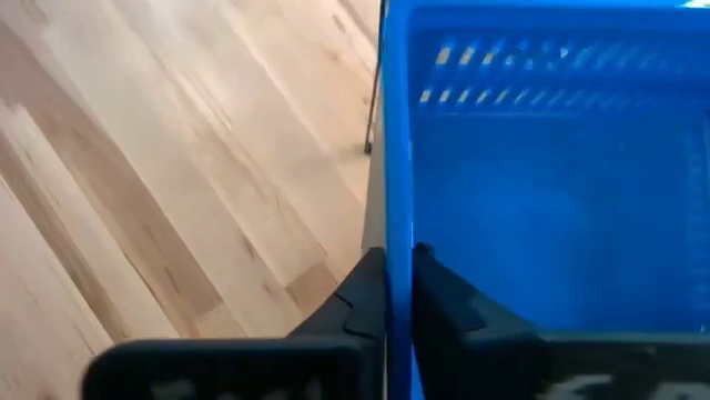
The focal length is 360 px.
Tell me how far the end effector's fingertips are from the blue baskets at column 555, row 189.
Something like 0.087 metres.
